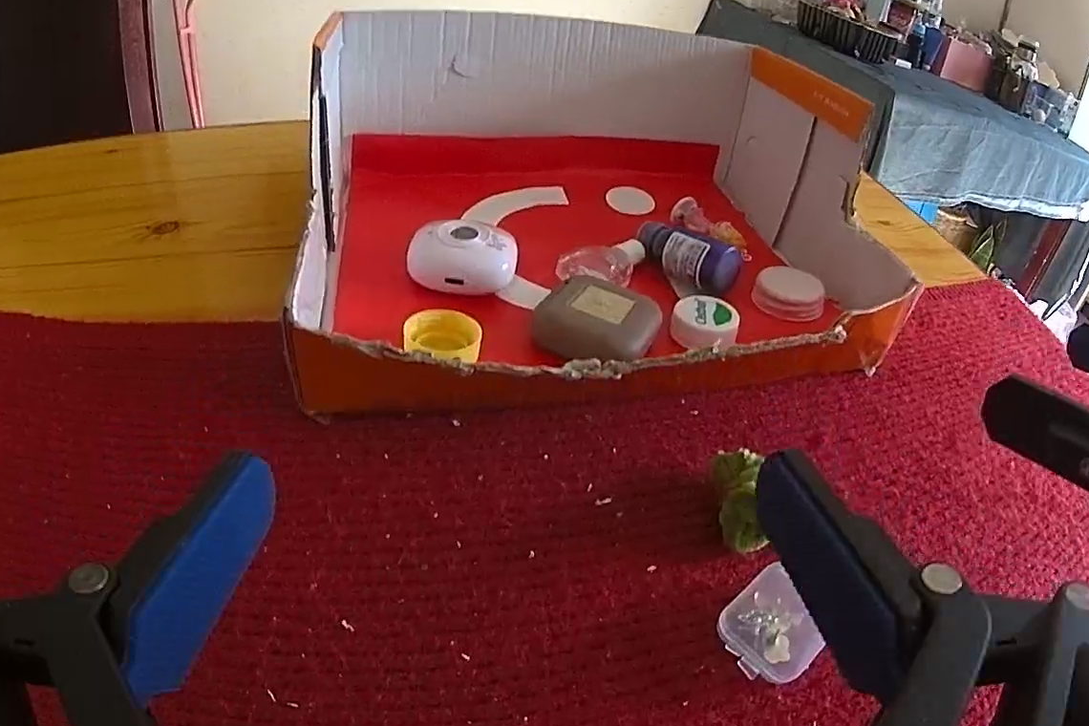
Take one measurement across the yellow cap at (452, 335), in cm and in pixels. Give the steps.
Actual size ≈ 3.1 cm
Edges: (402, 327), (481, 341)
Size in the image = √((481 - 402)² + (341 - 327)²) = 80 px
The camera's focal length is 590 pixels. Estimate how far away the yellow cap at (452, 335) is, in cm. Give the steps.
Distance = focal length × actual size / size in the image = 590 × 3.1 / 80 = 22.9 cm
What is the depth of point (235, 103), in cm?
118.4
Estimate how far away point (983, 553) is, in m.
0.165
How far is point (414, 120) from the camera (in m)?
0.346
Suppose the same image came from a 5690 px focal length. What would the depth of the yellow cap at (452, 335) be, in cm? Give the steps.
Distance = focal length × actual size / size in the image = 5690 × 3.1 / 80 = 220.5 cm
